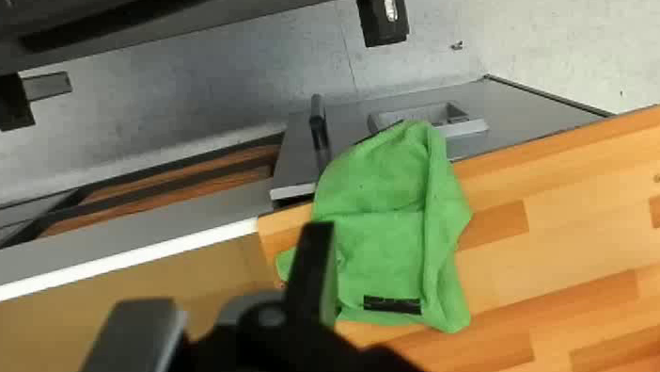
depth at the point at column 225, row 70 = 43.2 inches
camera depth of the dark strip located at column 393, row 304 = 22.1 inches
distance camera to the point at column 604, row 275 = 22.9 inches
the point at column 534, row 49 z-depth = 42.7 inches
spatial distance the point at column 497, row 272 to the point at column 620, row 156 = 5.6 inches
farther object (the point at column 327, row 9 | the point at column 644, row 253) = The point at column 327, row 9
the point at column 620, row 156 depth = 22.1 inches
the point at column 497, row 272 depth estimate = 23.0 inches
